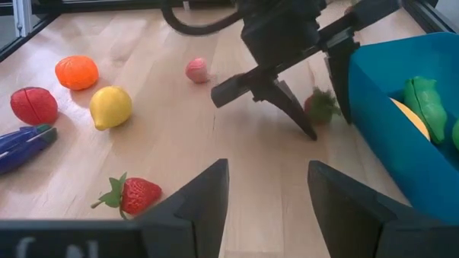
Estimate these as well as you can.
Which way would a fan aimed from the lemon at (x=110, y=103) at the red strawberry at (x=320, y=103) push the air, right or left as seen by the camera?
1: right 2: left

1

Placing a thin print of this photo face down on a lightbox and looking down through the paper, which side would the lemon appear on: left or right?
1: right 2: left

1

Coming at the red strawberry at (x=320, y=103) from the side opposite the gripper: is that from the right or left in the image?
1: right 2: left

1

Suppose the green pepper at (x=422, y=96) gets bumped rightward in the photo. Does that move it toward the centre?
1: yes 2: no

2

